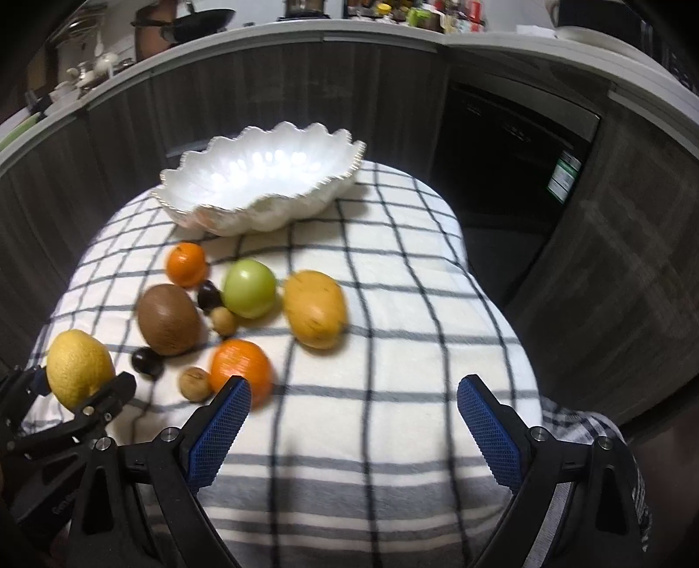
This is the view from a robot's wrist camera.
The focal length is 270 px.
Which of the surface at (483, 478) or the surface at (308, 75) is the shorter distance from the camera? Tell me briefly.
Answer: Should be the surface at (483, 478).
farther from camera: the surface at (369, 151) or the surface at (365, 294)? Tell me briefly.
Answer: Probably the surface at (369, 151).
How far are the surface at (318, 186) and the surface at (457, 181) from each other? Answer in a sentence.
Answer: That's roughly 64.3 cm.
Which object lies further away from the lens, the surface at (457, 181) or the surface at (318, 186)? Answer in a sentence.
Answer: It would be the surface at (457, 181).
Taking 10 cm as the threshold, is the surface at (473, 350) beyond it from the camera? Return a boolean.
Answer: true
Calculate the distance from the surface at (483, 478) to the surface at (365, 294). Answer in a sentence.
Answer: It's about 18.6 cm.
